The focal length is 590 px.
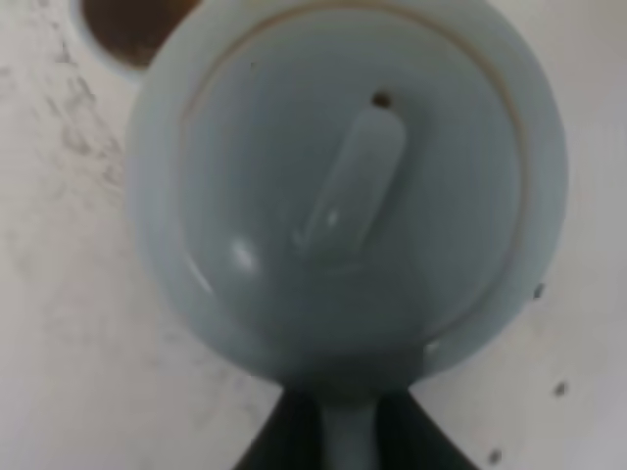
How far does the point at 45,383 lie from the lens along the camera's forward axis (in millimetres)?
252

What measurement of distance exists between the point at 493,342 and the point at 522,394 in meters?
0.047

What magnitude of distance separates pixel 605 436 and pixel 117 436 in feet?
1.105

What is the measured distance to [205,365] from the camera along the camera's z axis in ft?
0.924

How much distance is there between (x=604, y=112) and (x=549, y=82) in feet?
0.184

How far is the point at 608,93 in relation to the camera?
385 mm

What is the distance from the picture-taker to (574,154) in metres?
0.376

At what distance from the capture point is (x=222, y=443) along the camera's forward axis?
0.292 metres

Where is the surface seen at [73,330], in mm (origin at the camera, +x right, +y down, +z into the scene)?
(-101, 39, 253)

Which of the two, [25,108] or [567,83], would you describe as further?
[567,83]

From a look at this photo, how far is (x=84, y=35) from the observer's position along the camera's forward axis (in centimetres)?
23.7

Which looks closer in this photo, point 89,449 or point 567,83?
point 89,449

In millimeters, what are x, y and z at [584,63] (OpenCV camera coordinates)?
(169, -110, 371)

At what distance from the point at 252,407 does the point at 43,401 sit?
0.095 m

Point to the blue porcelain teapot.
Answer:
(348, 186)

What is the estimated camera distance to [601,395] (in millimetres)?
414

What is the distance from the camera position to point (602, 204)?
39.4 centimetres

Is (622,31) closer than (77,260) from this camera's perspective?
No
